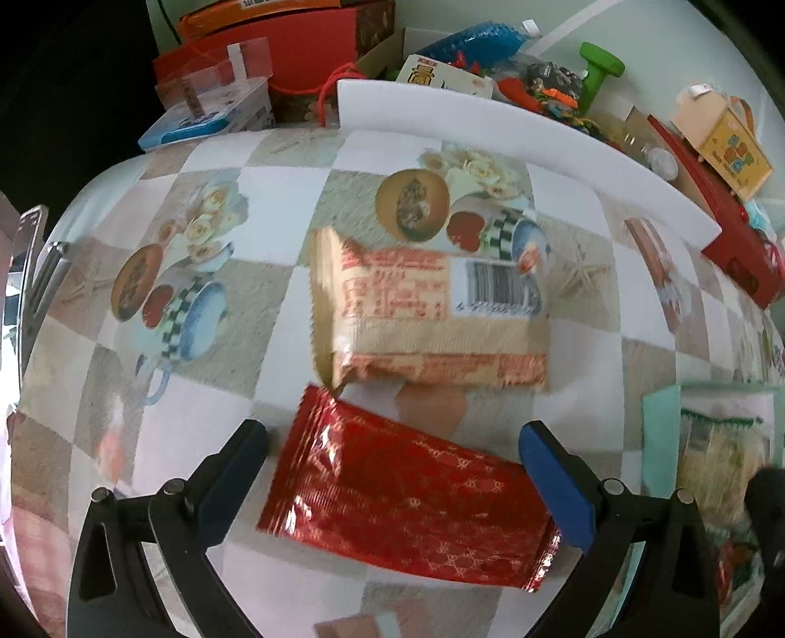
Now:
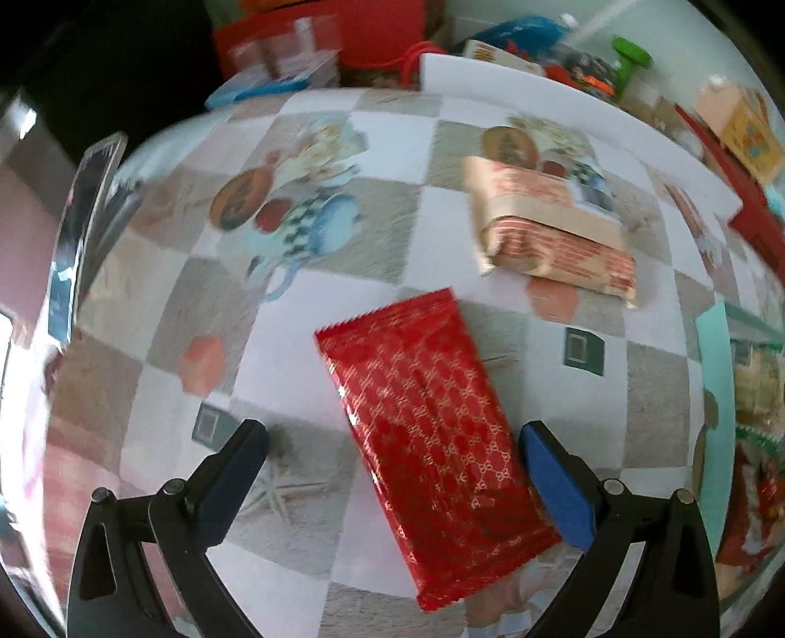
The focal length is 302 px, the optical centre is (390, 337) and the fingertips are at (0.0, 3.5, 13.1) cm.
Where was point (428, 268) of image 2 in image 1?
[282, 379]
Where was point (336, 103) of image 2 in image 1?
[232, 155]
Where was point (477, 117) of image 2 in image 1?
[382, 159]
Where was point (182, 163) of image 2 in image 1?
[95, 233]
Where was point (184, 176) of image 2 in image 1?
[94, 251]
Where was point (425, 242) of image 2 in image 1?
[284, 345]
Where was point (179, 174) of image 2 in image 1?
[91, 249]
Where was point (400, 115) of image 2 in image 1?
[291, 168]
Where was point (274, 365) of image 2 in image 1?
[156, 465]
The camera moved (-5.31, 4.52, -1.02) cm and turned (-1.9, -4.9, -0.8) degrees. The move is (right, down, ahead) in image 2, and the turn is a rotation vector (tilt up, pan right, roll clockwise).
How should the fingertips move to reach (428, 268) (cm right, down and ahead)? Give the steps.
In image 1: (282, 379)
Lens distortion: small
Without the rotation = (282, 379) rotated by (1.9, 4.9, 0.8) degrees = (310, 367)
Disparity in x = 310 - 428 = -118 px
Pixels from centre = 310 - 390 = -80 px
Depth = (focal length * move right - pixels from centre * move ahead) / disparity = (302 * (-5.31) - (-80) * (-1.02)) / (-118) = (-1603.62 - 81.6) / (-118) = -1685.22 / (-118) = 14.3 cm
Right of the camera = (x - centre x) * depth / focal length = (428 - 390) * 14.3 / 302 = 1.8 cm
Down from the camera = (y - centre y) * depth / focal length = (268 - 337) * 14.3 / 302 = -3.3 cm
Offset = (right, down, depth) - fingertips = (1.8, -3.3, 14.3) - (0.0, 3.5, 13.1) = (1.8, -6.8, 1.2) cm
If I closed now, would that point be between the fingertips? no
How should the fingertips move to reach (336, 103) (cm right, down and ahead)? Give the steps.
In image 1: (232, 155)
Lens distortion: too large to triangulate
Depth: about 17.8 cm
Right of the camera: about -4.2 cm
Down from the camera: about -18.0 cm
Offset = (right, down, depth) - fingertips = (-4.2, -18.0, 17.8) - (0.0, 3.5, 13.1) = (-4.2, -21.5, 4.7) cm
If I closed now, would that point be between the fingertips? no
